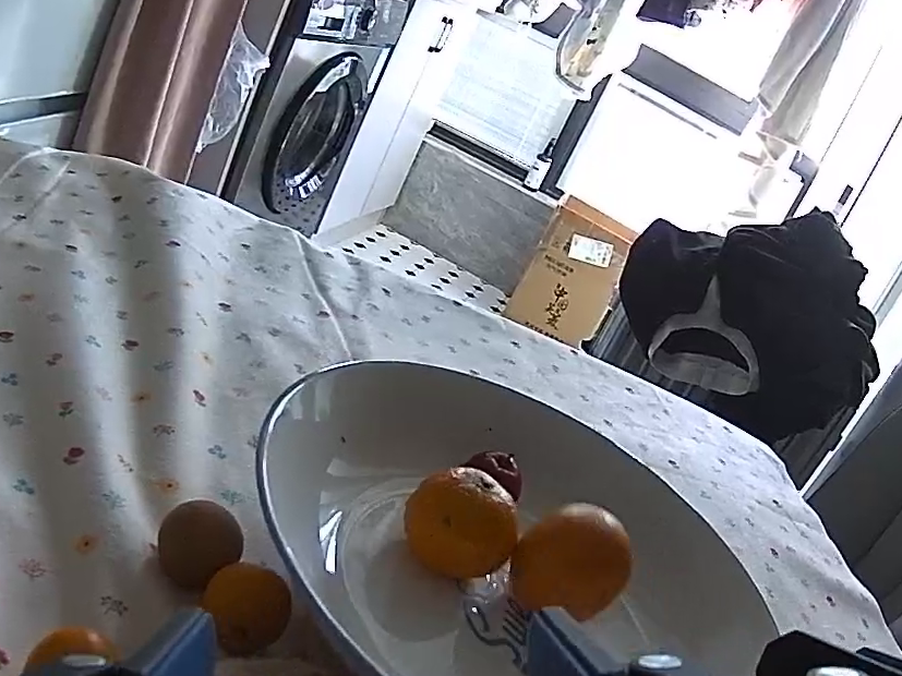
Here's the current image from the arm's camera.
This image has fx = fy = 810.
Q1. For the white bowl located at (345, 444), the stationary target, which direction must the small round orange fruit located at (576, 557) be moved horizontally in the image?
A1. Left.

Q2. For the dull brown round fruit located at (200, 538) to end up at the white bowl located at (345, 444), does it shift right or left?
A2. Right.

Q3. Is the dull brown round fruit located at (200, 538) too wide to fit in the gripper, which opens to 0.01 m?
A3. Yes.

